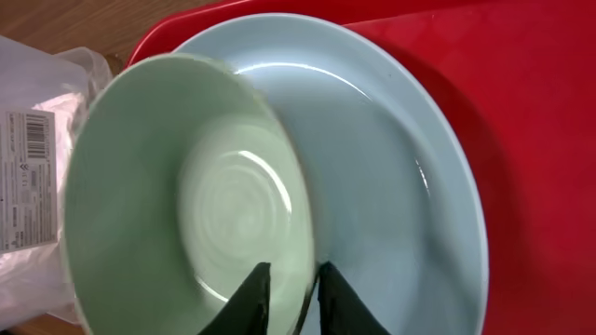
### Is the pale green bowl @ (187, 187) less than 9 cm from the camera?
no

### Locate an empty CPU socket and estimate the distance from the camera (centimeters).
I can't see the empty CPU socket here.

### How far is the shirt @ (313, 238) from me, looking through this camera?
I can't spot any shirt.

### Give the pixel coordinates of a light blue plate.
(391, 158)

